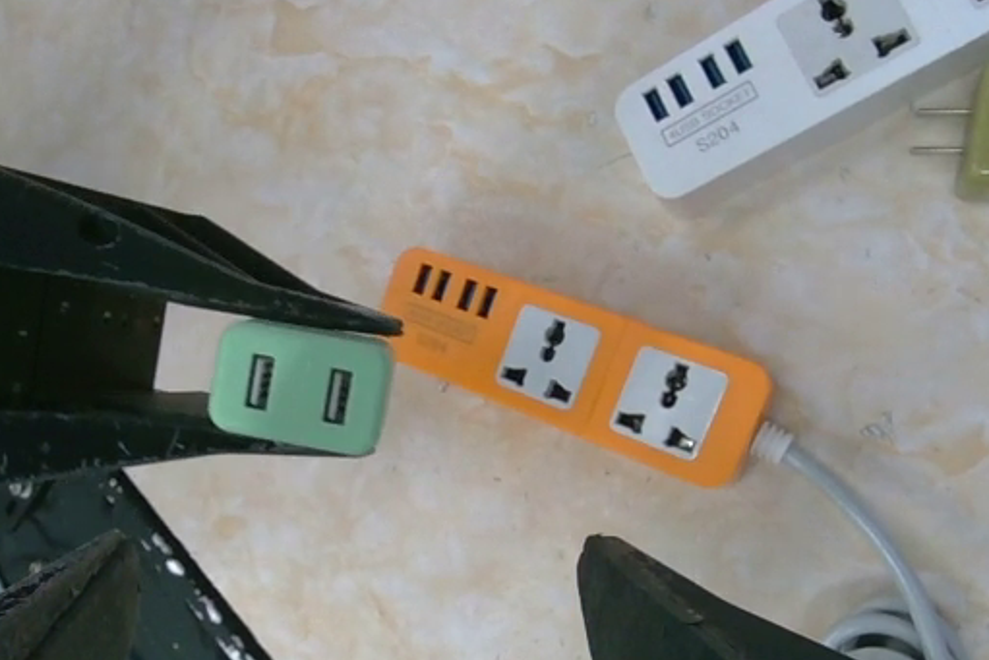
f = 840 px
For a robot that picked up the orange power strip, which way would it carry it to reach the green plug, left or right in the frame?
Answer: left
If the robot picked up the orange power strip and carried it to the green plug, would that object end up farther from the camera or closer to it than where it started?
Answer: closer
